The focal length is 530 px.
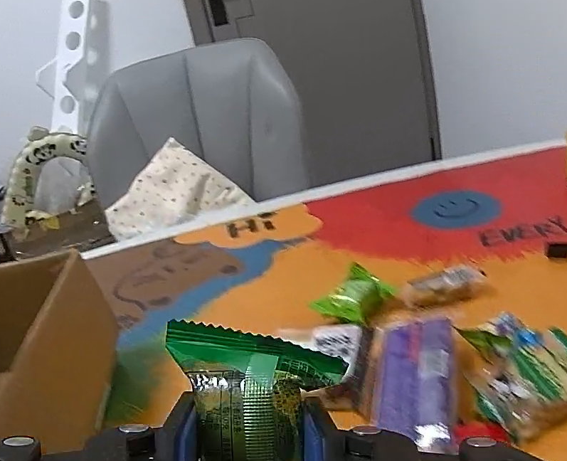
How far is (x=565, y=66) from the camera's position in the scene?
1.110m

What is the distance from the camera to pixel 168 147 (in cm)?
110.6

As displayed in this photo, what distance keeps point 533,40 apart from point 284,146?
2.445 feet

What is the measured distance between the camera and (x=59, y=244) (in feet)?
5.714

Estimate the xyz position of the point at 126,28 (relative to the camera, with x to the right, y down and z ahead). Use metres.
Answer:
(-0.563, -0.753, 1.812)

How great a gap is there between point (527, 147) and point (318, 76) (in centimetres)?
142.7

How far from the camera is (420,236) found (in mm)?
491

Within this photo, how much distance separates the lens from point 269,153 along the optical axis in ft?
3.559

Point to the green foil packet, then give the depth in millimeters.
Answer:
[247,415], 119 millimeters

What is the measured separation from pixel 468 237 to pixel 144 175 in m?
0.781

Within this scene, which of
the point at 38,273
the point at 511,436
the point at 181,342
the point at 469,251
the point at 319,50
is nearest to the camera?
the point at 181,342

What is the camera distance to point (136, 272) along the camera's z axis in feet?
1.789

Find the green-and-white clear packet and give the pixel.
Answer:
[532,375]

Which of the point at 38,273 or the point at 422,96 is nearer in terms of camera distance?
the point at 38,273

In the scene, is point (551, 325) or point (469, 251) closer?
point (551, 325)

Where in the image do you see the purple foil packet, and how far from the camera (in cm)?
(418, 383), 28.3 cm

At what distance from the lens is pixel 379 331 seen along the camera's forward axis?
348 millimetres

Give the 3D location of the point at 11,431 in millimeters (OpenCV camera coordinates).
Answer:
(-131, 95, 220)

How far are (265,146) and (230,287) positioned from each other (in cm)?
65.2

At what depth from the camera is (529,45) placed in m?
1.246
